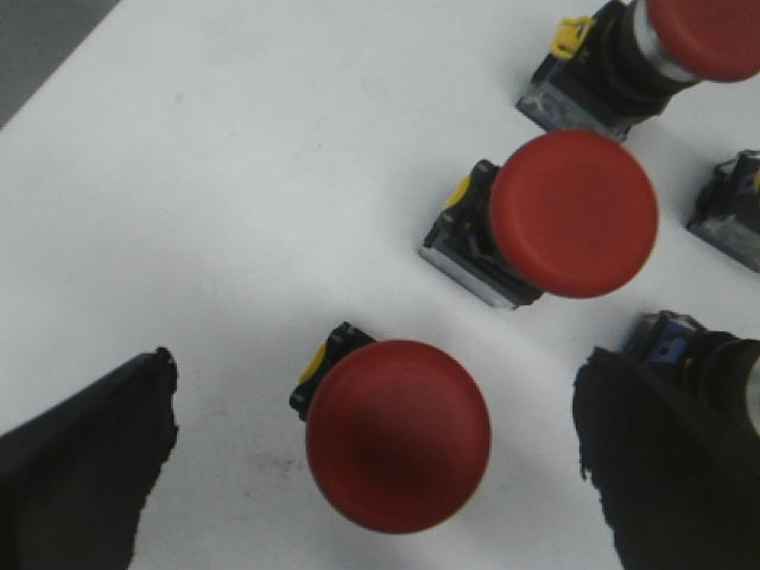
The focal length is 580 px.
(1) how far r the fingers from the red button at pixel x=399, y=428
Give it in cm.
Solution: 0.5
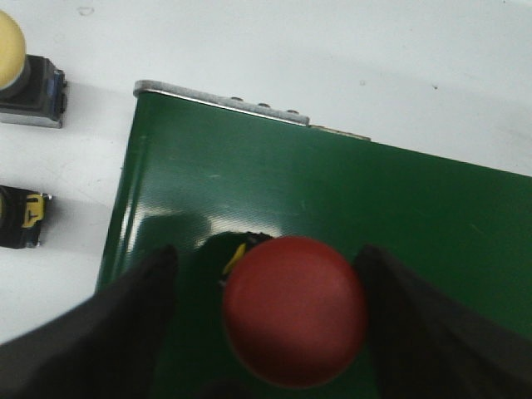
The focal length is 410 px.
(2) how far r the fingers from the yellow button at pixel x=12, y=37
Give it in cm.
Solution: 15.1
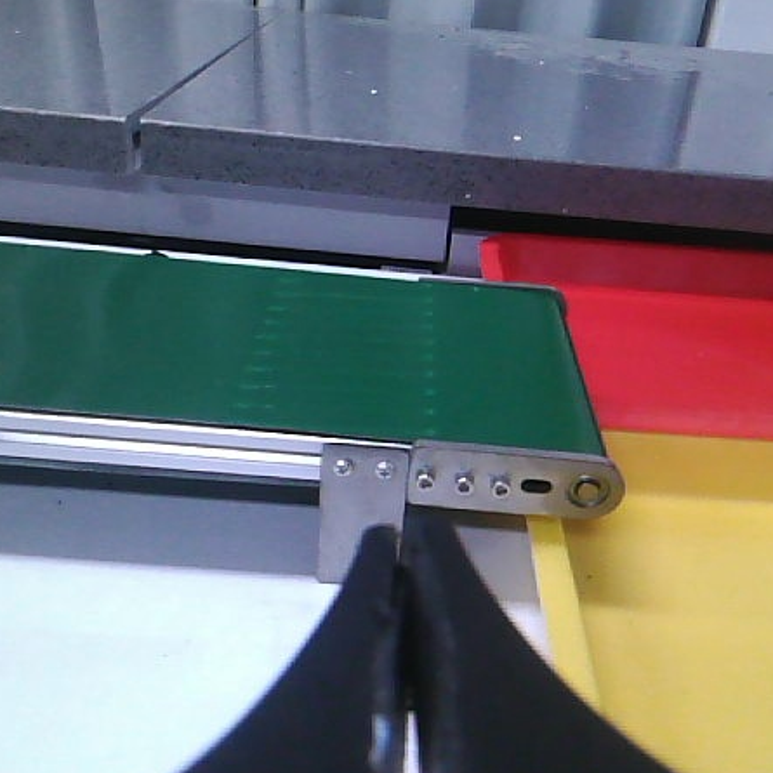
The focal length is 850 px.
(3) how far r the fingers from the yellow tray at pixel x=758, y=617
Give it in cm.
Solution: 27.9
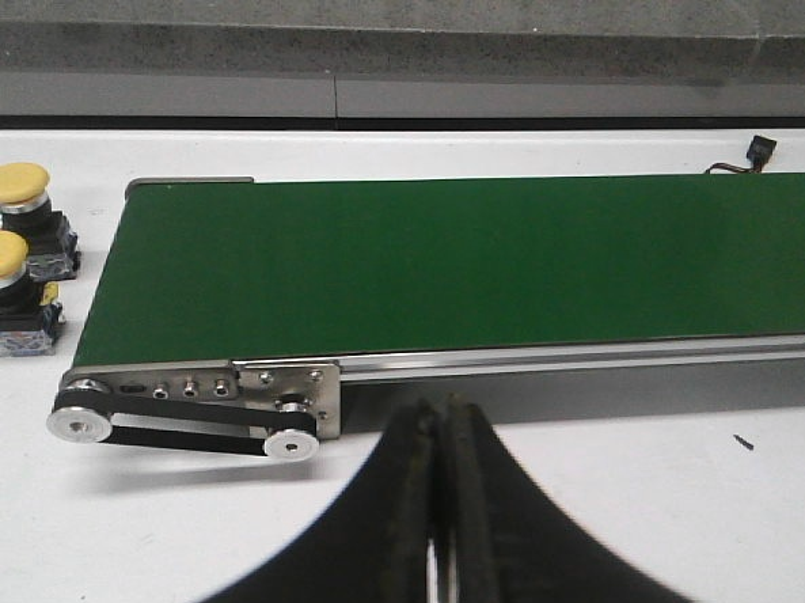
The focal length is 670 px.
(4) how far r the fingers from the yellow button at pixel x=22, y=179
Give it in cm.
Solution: 40.9
